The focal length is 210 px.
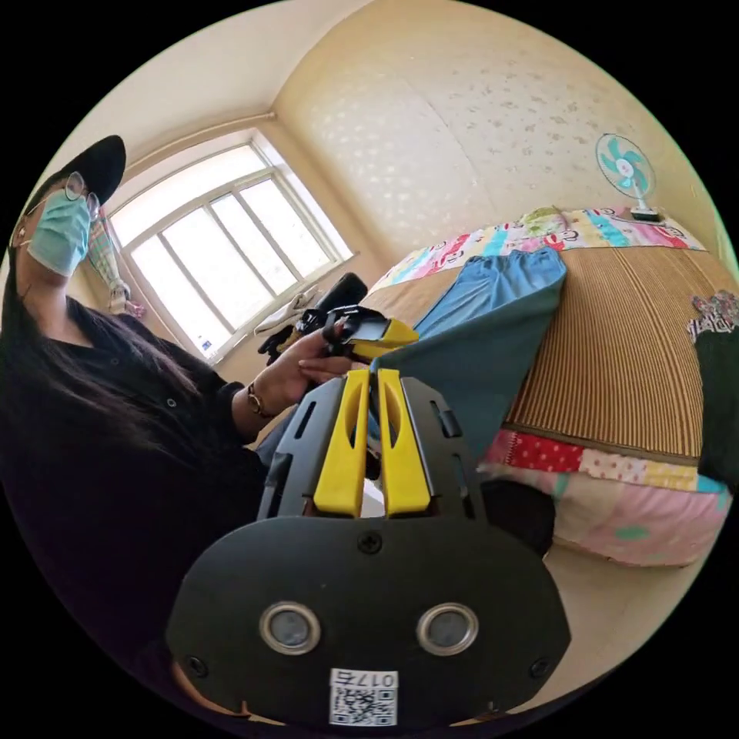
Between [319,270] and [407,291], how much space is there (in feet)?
4.892

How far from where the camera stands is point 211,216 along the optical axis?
1.536 m

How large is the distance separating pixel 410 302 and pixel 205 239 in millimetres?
2224

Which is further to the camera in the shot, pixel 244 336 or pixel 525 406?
pixel 244 336

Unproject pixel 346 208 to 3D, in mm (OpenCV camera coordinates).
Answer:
(-275, -2031, 2124)

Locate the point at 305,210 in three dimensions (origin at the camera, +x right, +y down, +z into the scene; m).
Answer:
(-0.758, -1.992, 2.051)

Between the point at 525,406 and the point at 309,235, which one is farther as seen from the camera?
the point at 309,235

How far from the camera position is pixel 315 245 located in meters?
2.245

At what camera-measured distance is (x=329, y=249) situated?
2.281m

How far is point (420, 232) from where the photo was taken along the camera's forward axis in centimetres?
185.4

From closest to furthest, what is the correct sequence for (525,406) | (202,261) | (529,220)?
(525,406) → (529,220) → (202,261)

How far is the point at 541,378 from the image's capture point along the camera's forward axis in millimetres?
359

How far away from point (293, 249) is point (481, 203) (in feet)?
6.441

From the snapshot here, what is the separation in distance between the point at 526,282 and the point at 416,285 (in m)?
0.721

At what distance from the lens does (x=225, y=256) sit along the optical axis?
1712mm

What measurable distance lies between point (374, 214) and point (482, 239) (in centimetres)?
133.3

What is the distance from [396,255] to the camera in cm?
224.3

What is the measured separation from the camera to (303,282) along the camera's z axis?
7.116ft

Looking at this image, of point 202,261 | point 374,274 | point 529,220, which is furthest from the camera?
point 374,274

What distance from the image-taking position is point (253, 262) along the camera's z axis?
188.3cm

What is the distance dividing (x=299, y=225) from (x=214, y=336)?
5.176 feet

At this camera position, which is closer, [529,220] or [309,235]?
[529,220]

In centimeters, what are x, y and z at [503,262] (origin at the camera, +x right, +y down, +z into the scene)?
(60.4, -52.5, 78.5)
